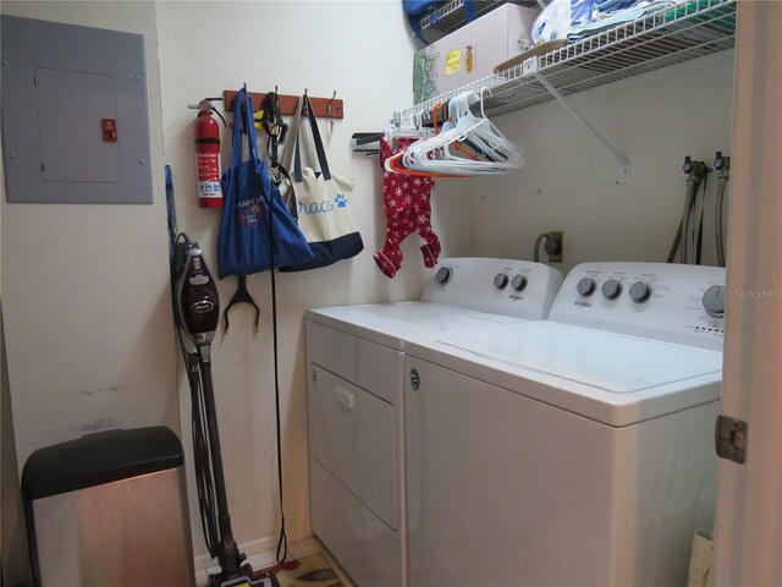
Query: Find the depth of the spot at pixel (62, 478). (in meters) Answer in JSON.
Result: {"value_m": 1.76}
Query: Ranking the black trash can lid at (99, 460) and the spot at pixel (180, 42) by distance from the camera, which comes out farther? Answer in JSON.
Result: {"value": "spot at pixel (180, 42)"}
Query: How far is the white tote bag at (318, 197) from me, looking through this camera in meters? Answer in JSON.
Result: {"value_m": 2.29}
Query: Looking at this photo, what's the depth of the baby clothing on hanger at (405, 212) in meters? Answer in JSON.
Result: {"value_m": 2.49}
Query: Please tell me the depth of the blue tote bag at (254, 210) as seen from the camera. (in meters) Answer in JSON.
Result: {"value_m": 2.19}
